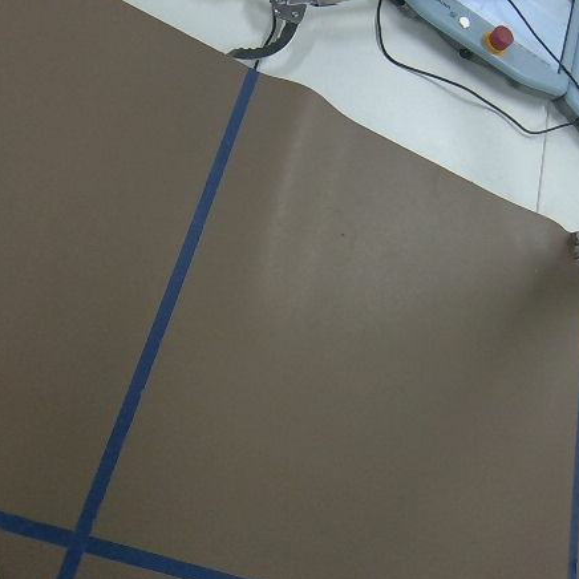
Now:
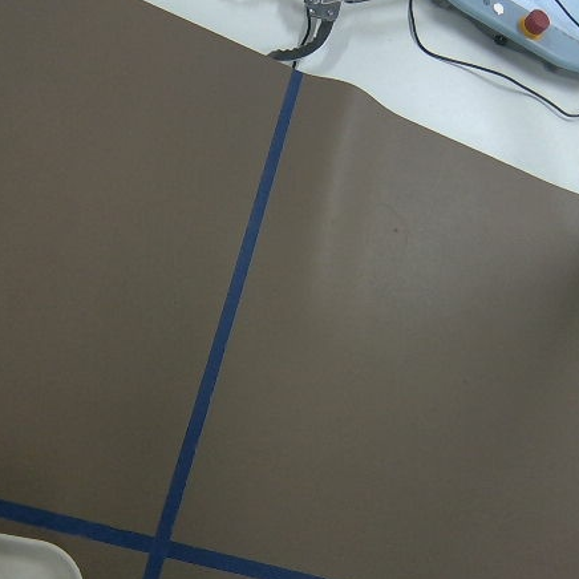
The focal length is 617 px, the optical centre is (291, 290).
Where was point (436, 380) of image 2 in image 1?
[373, 386]
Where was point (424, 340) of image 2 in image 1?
[364, 346]
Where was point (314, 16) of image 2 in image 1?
[279, 17]
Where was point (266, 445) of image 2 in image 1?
[196, 443]
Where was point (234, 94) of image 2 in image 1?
[187, 90]
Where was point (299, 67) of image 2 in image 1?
[260, 67]
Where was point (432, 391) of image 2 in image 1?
[368, 396]
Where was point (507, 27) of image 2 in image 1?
[472, 41]
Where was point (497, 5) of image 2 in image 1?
[463, 19]
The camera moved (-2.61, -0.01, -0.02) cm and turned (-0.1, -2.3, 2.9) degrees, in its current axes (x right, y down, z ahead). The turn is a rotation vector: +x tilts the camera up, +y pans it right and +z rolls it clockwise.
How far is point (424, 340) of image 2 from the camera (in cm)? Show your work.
Same point in image 1: (364, 346)
Lens distortion: small
Without the rotation = (364, 346) rotated by (0.1, 2.3, -2.9) degrees = (392, 341)
Disparity in x = 392 - 424 = -32 px
Pixels from centre = 392 - 291 = 101 px
Depth = (focal length * move right - pixels from centre * move ahead) / disparity = (617 * (-2.61) - 101 * (-0.02)) / (-32) = (-1610.37 - (-2.02)) / (-32) = -1608.35 / (-32) = 50.3 cm
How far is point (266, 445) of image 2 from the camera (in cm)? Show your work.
Same point in image 1: (196, 443)
Lens distortion: small
Without the rotation = (196, 443) rotated by (0.1, 2.3, -2.9) degrees = (229, 445)
Disparity in x = 229 - 266 = -37 px
Pixels from centre = 229 - 291 = -62 px
Depth = (focal length * move right - pixels from centre * move ahead) / disparity = (617 * (-2.61) - (-62) * (-0.02)) / (-37) = (-1610.37 - 1.24) / (-37) = -1611.61 / (-37) = 43.6 cm
